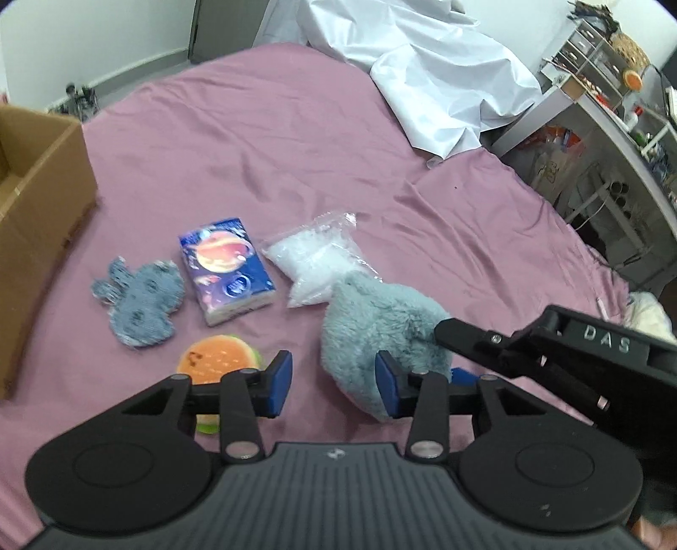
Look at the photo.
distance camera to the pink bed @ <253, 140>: 31 cm
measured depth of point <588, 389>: 9 cm
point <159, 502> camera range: 4 cm
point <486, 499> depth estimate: 4 cm
